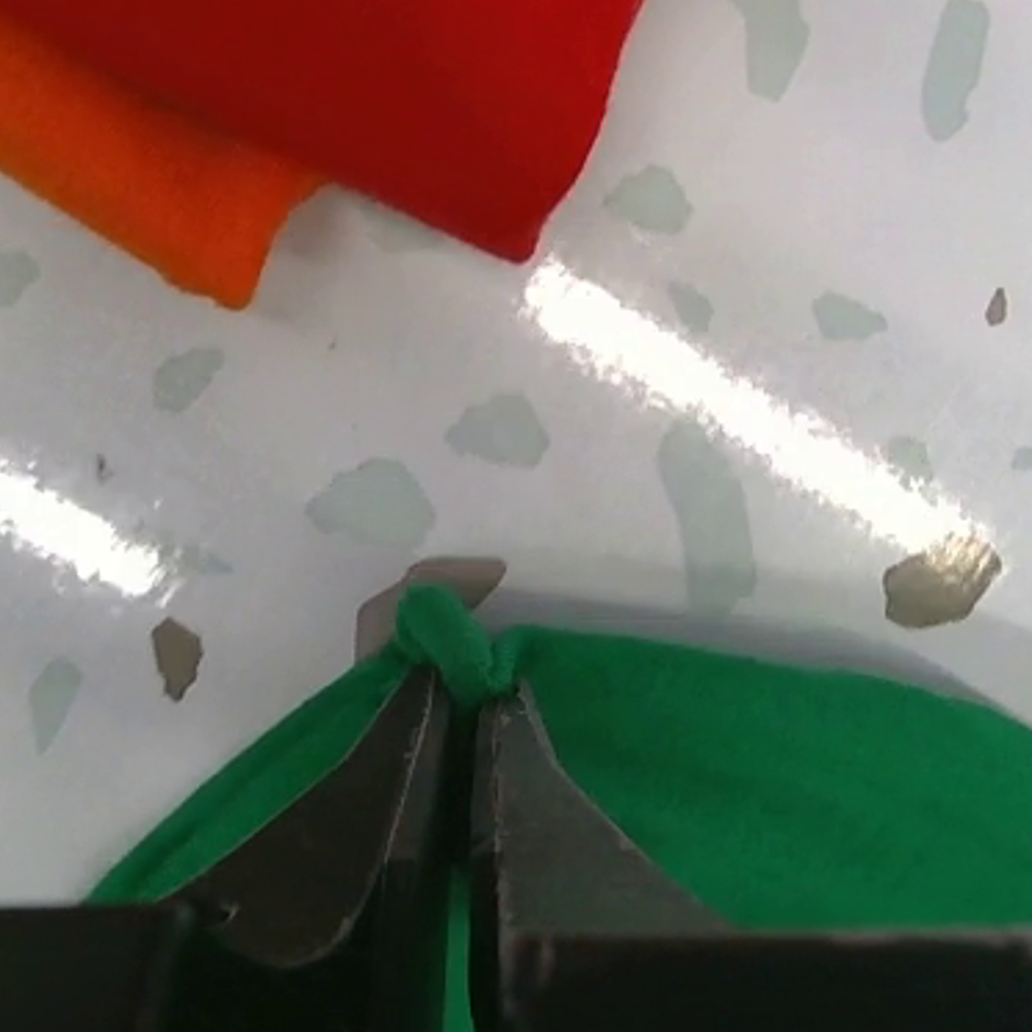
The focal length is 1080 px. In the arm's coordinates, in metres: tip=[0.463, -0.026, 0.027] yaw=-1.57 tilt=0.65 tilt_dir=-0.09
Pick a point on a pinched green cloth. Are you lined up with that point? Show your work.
Pinched green cloth: at (457, 643)
Spot straight below the gripper: (464, 663)
Gap right in the picture ≈ -0.001 m
Gap up in the picture ≈ 0.007 m
Picture right, in the arm's axes = (cos(yaw), sin(yaw)) = (cos(-1.57), sin(-1.57)) = (0.001, -1.000)
Picture up, in the arm's axes = (-sin(yaw), cos(yaw)) = (1.000, 0.001)
Move = gap right × picture right + gap up × picture up = -0.001 × (0.001, -1.000) + 0.007 × (1.000, 0.001) = (0.007, 0.001) m
New position = tip + move = (0.463, -0.026) + (0.007, 0.001) = (0.470, -0.025) m
Distance to move = √(0.007² + 0.001²) = 0.007 m
Lined up (within 0.02 m)? 0.007 < 0.02, so yes
